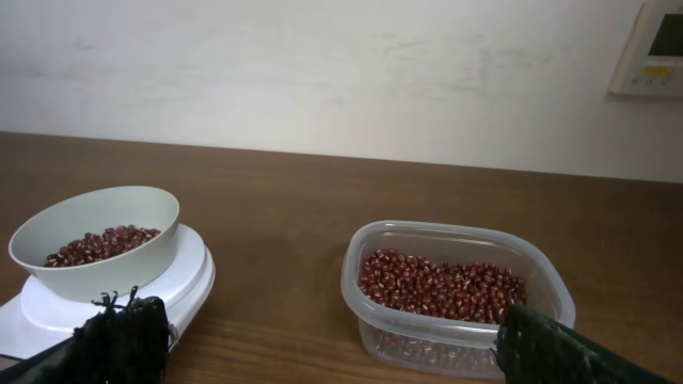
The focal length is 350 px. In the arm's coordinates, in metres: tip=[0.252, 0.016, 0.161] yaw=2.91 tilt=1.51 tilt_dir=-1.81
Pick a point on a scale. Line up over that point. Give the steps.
Scale: pixel (41, 316)
Spot straight below the gripper: below the picture
Gap right in the picture ≈ -0.224 m
Gap up in the picture ≈ 0.118 m
Picture right, in the arm's axes = (cos(yaw), sin(yaw)) = (cos(2.91), sin(2.91)) = (-0.973, 0.230)
Picture up, in the arm's axes = (-sin(yaw), cos(yaw)) = (-0.230, -0.973)
Move = gap right × picture right + gap up × picture up = -0.224 × (-0.973, 0.230) + 0.118 × (-0.230, -0.973) = (0.191, -0.166) m
New position = tip + move = (0.252, 0.016) + (0.191, -0.166) = (0.443, -0.150) m
Distance to move = √(0.191² + (-0.166)²) = 0.253 m
Already lined up (within 0.02 m)? 0.253 ≥ 0.02, so no
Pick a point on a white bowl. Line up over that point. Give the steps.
White bowl: pixel (122, 206)
Spot straight below the gripper: below the picture
Gap right in the picture ≈ -0.210 m
Gap up in the picture ≈ 0.222 m
Picture right, in the arm's axes = (cos(yaw), sin(yaw)) = (cos(2.91), sin(2.91)) = (-0.973, 0.230)
Picture up, in the arm's axes = (-sin(yaw), cos(yaw)) = (-0.230, -0.973)
Move = gap right × picture right + gap up × picture up = -0.210 × (-0.973, 0.230) + 0.222 × (-0.230, -0.973) = (0.153, -0.264) m
New position = tip + move = (0.252, 0.016) + (0.153, -0.264) = (0.405, -0.248) m
Distance to move = √(0.153² + (-0.264)²) = 0.305 m
Already lined up (within 0.02 m)? 0.305 ≥ 0.02, so no
